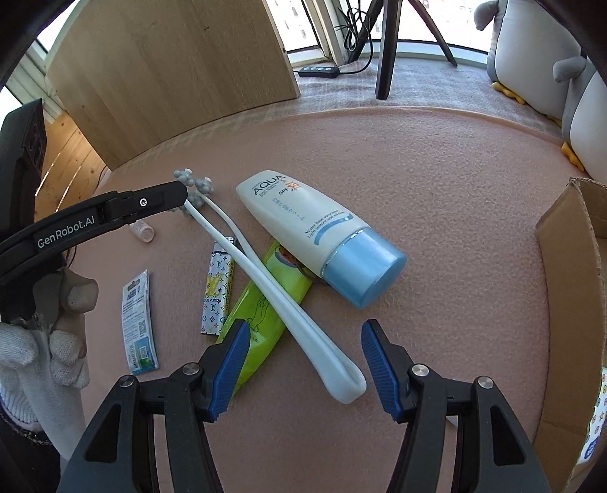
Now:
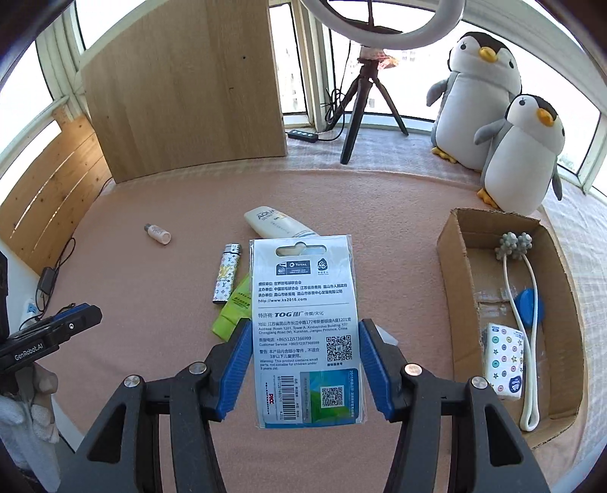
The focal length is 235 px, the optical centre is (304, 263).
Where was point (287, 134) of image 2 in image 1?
[297, 72]
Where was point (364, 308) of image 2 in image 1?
[437, 347]
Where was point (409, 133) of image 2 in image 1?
[458, 64]
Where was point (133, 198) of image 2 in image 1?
[124, 184]
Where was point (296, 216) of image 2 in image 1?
[319, 181]
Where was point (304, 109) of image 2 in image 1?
[315, 42]
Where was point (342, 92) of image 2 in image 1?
[362, 10]
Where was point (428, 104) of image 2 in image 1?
[478, 28]
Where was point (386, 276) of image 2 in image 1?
[471, 286]
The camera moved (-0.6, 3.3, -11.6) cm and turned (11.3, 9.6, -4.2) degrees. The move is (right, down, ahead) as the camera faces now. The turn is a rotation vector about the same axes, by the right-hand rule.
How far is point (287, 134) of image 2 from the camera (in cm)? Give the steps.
Same point in image 1: (297, 72)
Lens distortion: too large to triangulate
Depth ~ 44.8 cm
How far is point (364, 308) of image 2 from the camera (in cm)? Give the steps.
Same point in image 1: (437, 347)
Lens distortion: too large to triangulate
Depth ~ 23.4 cm
